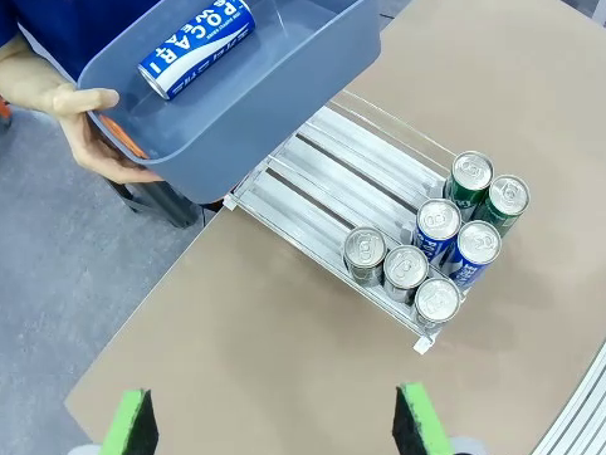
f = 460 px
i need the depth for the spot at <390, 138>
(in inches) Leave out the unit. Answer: 27.5
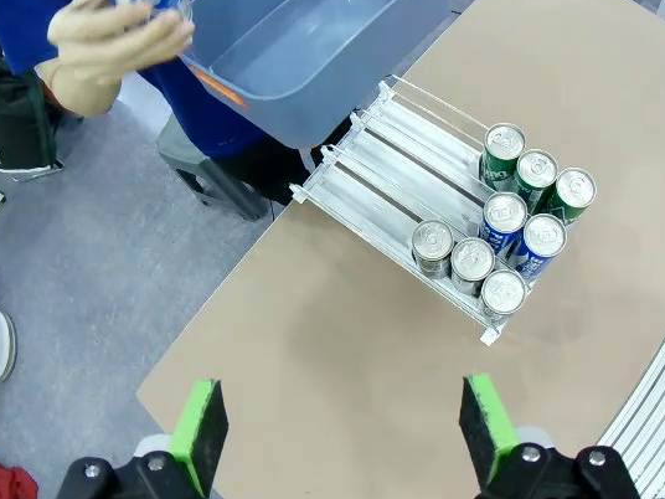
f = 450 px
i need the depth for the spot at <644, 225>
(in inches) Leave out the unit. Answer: 22.3
